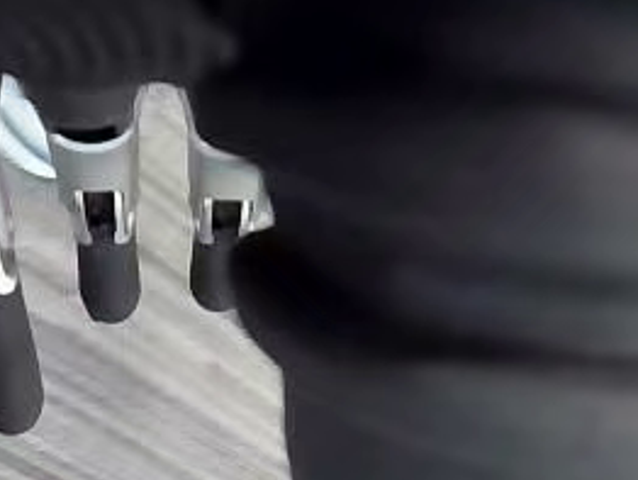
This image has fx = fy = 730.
Could you check which is nearer to the camera, the surface at (364, 254) or the surface at (157, 434)?
The surface at (364, 254)

I want to know how far the surface at (183, 74) is from the camera.
0.091 meters

Next: the surface at (47, 347) or the surface at (347, 291), which is closer to the camera?
The surface at (347, 291)

For this image, determine the depth of the surface at (105, 361).
0.655 meters

Using depth, how far is the surface at (364, 254) from the surface at (347, 291)?
0.004 meters

